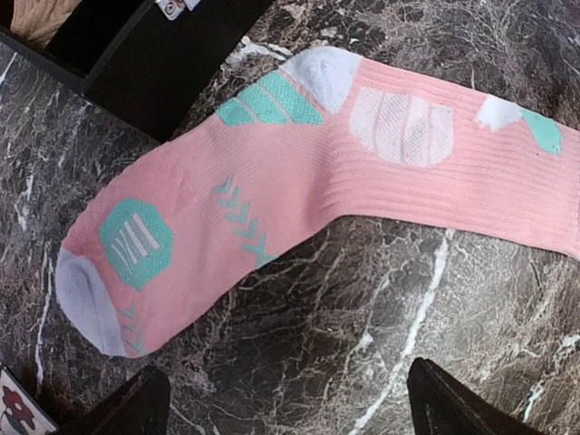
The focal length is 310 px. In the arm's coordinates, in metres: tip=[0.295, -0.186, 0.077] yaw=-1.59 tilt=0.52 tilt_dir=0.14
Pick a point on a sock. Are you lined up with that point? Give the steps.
Sock: at (339, 133)
Going straight down, the gripper lands at: (300, 331)
Gap right in the picture ≈ 0.022 m
Gap up in the picture ≈ 0.100 m
Picture right, in the arm's axes = (cos(yaw), sin(yaw)) = (cos(-1.59), sin(-1.59)) = (-0.019, -1.000)
Picture up, in the arm's axes = (-sin(yaw), cos(yaw)) = (1.000, -0.019)
Move = gap right × picture right + gap up × picture up = 0.022 × (-0.019, -1.000) + 0.100 × (1.000, -0.019) = (0.100, -0.024) m
Target = tip + move = (0.295, -0.186) + (0.100, -0.024) = (0.395, -0.210) m
Distance to move = √(0.100² + (-0.024)²) = 0.103 m
Lined up (within 0.02 m)? 0.103 ≥ 0.02, so no
